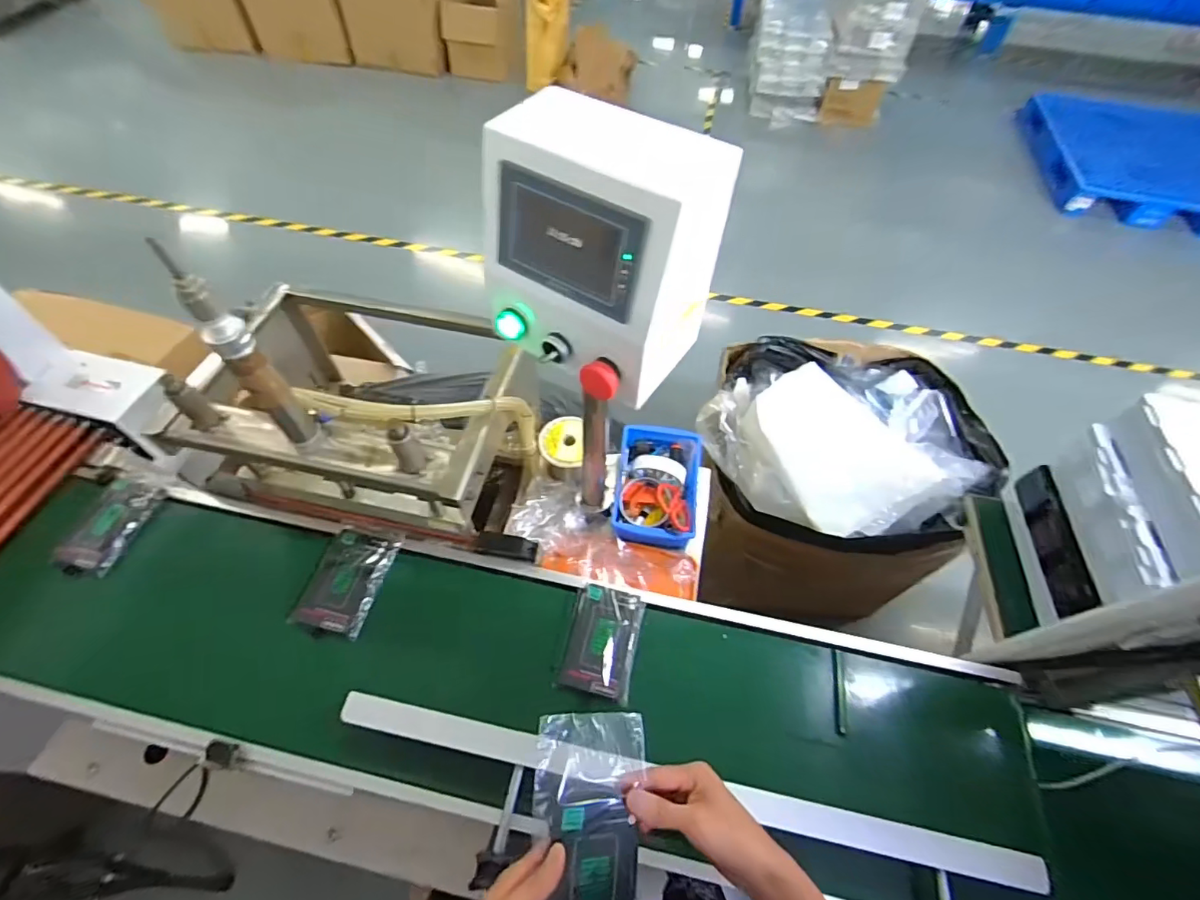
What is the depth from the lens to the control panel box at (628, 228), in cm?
46.7
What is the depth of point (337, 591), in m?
0.72
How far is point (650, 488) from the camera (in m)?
0.85
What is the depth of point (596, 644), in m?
0.68
